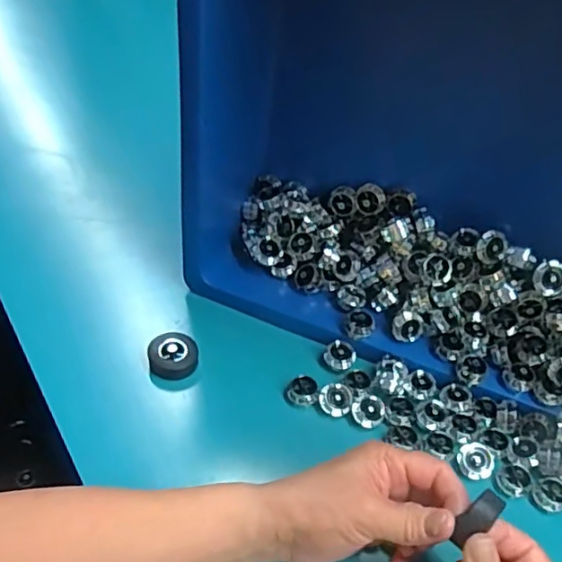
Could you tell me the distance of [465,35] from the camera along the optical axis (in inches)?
18.32

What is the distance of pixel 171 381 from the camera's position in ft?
1.54

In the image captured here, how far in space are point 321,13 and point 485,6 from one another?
113mm

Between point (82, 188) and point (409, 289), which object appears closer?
point (409, 289)

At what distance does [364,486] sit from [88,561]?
0.517ft

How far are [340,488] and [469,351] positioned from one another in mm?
195

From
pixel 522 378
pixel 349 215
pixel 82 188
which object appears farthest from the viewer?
pixel 82 188

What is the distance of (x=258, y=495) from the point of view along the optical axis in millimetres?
339

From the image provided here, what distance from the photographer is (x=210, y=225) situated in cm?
53.9

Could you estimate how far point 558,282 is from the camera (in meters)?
0.47

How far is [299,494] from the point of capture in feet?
1.09

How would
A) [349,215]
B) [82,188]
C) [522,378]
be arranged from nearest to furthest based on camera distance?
[522,378]
[349,215]
[82,188]

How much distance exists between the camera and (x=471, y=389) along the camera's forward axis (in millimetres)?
464

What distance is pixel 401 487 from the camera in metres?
0.35

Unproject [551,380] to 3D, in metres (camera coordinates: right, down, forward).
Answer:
(0.213, 0.080, 0.459)

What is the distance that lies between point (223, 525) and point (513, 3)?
1.197ft

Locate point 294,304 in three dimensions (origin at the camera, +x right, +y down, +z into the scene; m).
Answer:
(0.014, 0.026, 0.538)

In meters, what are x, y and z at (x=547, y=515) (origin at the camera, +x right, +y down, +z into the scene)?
(0.194, 0.171, 0.408)

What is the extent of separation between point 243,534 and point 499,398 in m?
0.24

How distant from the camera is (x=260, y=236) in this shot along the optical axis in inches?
21.04

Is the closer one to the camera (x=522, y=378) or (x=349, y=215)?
(x=522, y=378)

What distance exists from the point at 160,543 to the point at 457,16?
401 millimetres
